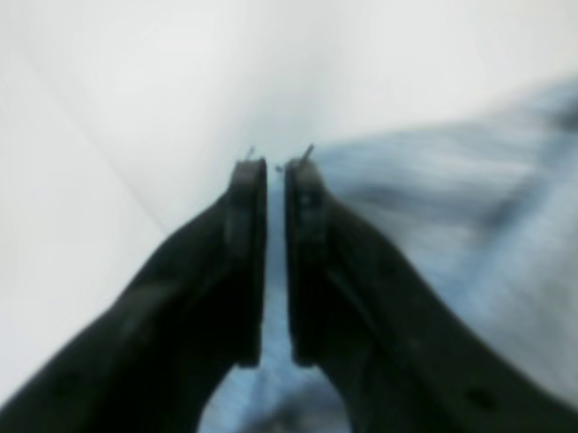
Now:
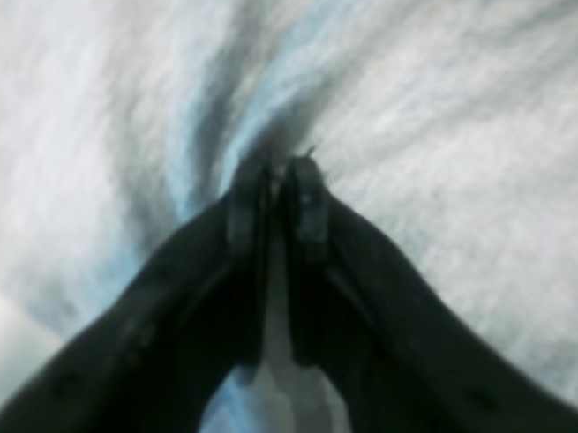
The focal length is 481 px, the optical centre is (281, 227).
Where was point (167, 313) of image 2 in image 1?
on the gripper
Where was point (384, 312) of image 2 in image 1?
on the gripper
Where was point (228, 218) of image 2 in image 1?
on the gripper
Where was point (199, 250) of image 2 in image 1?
on the gripper
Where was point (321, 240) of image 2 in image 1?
on the gripper
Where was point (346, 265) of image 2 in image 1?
on the gripper
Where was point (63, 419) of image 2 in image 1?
on the gripper
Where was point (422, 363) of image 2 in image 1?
on the gripper
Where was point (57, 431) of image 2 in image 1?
on the gripper
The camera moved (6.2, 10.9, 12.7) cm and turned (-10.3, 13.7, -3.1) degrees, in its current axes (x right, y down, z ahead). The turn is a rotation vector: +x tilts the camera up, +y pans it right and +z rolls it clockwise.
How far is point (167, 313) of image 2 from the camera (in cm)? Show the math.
Match in image 1: it moves with the camera, so can't triangulate
Depth ≈ 7.3 cm
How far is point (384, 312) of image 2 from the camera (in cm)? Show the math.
Match in image 1: it moves with the camera, so can't triangulate
Depth ≈ 7.1 cm
